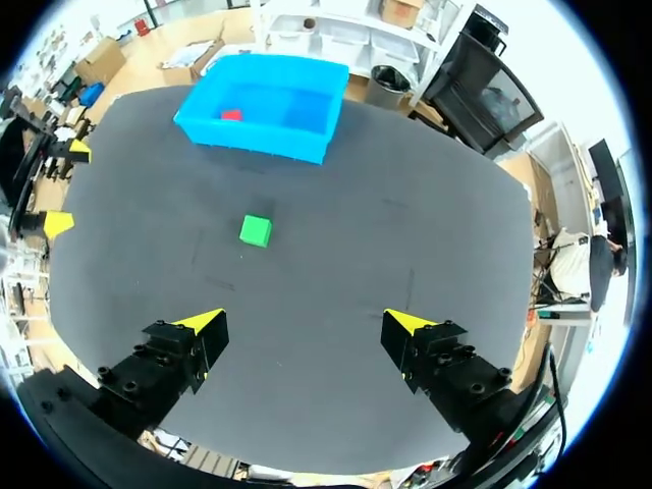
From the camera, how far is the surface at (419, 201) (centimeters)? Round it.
about 29 cm
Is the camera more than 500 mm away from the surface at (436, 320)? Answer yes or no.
no
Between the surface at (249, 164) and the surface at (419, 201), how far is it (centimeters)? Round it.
about 26 cm
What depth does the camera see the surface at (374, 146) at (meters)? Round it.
about 0.31 m
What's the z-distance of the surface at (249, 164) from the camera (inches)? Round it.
about 11 in
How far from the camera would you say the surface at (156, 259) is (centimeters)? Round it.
about 26 cm
